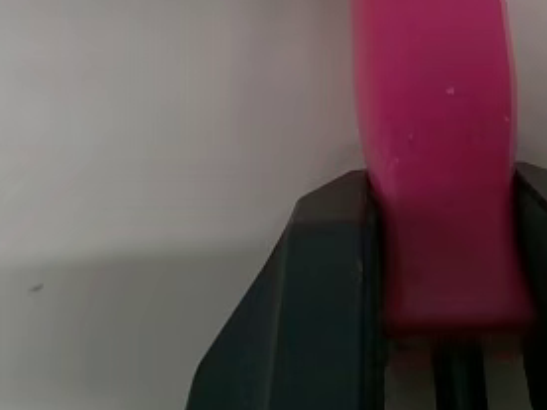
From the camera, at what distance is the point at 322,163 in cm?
10.0

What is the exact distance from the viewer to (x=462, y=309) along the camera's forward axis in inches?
3.16

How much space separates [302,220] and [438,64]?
0.086 feet

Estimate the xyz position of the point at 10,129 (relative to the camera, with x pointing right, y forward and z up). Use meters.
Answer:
(-0.034, 0.105, 0.010)

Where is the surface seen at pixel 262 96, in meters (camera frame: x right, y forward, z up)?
(-0.001, 0.103, 0.014)

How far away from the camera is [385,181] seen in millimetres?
88

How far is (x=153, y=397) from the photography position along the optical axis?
94mm

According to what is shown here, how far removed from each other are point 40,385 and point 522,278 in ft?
0.185

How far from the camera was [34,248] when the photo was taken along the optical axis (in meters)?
0.101

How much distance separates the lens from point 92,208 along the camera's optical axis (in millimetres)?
102

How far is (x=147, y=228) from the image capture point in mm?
100

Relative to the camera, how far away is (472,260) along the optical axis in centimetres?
8.2

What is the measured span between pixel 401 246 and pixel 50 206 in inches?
1.80

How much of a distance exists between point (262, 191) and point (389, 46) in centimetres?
2.4

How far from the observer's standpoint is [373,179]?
9.0 centimetres

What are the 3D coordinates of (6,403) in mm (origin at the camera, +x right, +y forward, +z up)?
(-30, 96, -22)
